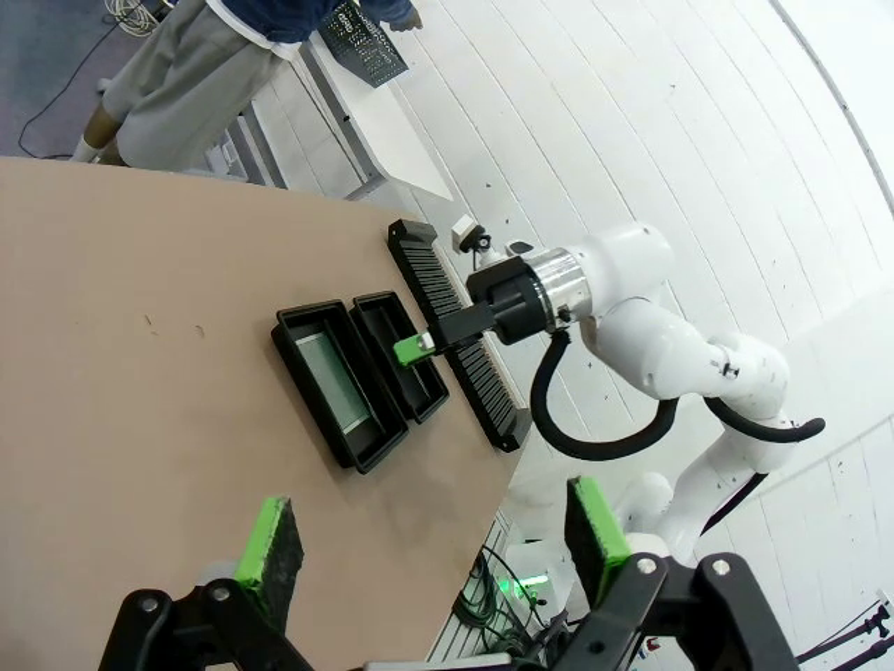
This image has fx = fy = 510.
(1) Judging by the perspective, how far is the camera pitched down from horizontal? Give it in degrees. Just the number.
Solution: 19
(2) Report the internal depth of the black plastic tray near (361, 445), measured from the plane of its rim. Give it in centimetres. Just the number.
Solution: 3
